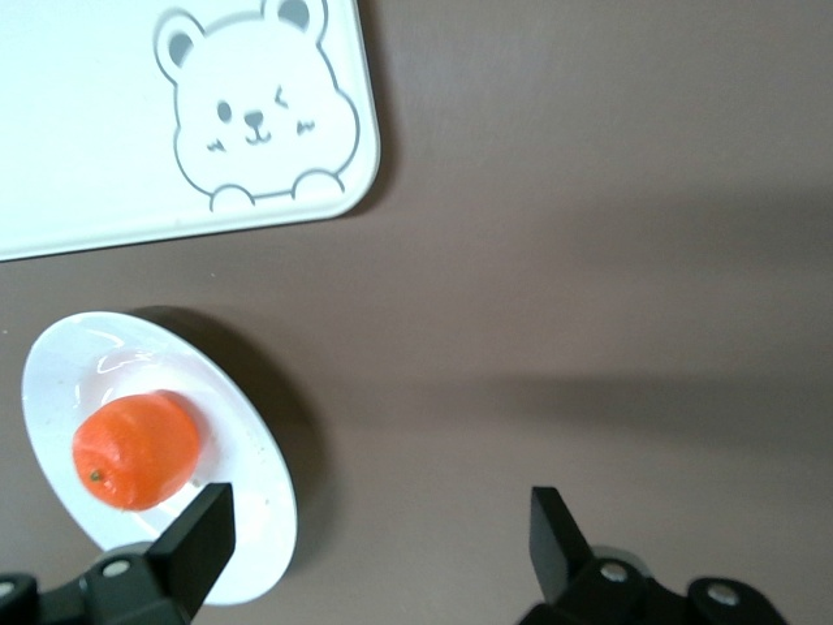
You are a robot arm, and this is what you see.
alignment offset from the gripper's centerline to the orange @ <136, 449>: left by 159 mm and down by 38 mm
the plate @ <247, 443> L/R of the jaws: left
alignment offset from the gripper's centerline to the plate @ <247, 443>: left by 102 mm and down by 46 mm
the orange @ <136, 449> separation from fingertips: 213 mm
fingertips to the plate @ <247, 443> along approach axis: 167 mm
